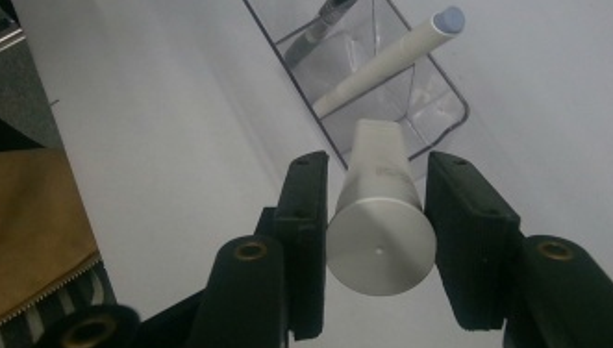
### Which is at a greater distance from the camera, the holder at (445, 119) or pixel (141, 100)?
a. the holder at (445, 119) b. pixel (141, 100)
b

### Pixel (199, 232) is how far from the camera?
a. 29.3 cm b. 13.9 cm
a

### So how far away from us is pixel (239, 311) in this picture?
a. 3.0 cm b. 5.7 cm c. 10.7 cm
b

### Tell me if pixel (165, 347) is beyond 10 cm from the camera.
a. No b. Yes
a

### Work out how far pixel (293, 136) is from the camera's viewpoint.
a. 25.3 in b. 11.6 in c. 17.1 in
b

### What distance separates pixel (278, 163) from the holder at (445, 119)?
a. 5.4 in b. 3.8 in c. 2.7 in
a

